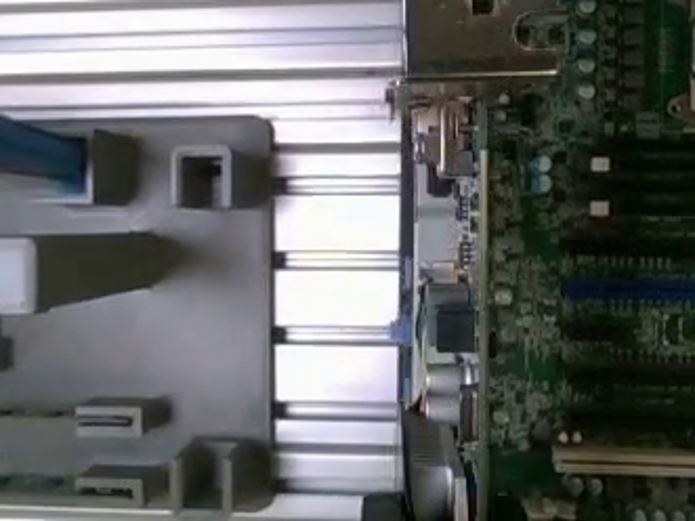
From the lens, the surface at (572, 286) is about 40 centimeters away.
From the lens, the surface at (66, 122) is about 45 centimeters away.
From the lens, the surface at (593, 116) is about 39 centimeters away.
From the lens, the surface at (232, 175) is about 40 centimeters away.
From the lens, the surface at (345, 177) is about 43 centimeters away.
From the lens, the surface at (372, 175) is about 43 centimeters away.
